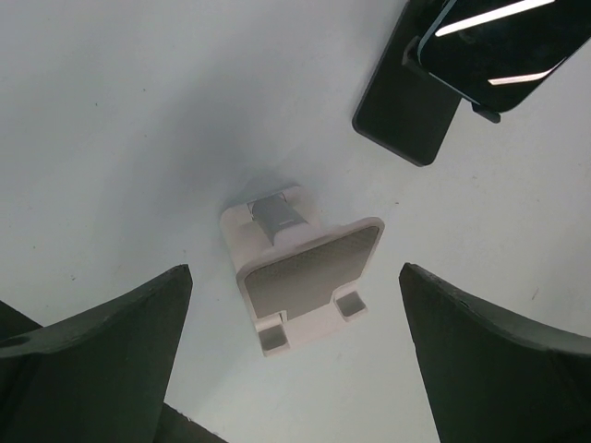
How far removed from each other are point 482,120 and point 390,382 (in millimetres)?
223

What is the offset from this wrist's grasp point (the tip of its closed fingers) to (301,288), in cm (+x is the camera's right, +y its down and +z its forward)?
(0.3, 1.3, 2.3)

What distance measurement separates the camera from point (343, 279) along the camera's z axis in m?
0.188

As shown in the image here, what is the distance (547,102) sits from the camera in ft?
0.997

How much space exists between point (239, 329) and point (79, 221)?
128 millimetres

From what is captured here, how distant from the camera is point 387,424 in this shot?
28.3cm

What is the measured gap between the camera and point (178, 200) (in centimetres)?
24.3

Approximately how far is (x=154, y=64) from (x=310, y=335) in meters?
0.217

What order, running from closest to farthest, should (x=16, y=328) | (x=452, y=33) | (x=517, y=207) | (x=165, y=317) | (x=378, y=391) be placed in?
(x=165, y=317), (x=452, y=33), (x=16, y=328), (x=378, y=391), (x=517, y=207)

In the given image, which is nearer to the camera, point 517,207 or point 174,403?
point 174,403

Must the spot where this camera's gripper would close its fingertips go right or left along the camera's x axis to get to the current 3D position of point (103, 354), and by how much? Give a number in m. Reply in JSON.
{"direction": "left", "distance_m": 0.045}

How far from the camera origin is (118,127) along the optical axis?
233mm

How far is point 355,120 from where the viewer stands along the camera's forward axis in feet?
0.860

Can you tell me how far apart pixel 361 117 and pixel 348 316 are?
14.1cm

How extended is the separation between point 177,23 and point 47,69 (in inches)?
3.40

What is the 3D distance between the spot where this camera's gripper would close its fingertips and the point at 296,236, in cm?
2.0

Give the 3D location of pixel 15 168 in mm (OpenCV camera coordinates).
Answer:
(-176, -35, 222)

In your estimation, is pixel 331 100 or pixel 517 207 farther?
pixel 517 207

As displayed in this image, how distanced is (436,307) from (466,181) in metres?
0.210

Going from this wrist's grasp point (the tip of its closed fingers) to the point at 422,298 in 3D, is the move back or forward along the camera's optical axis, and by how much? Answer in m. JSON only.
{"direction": "back", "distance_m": 0.025}

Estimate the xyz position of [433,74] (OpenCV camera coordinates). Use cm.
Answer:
(7.9, -8.7, 20.9)

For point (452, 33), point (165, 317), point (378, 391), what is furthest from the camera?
point (378, 391)

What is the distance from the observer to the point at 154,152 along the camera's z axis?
0.238 meters

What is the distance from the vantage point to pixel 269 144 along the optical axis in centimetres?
25.4

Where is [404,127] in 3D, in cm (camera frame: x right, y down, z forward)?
(7.9, -7.2, 26.9)

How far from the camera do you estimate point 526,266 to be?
12.00 inches
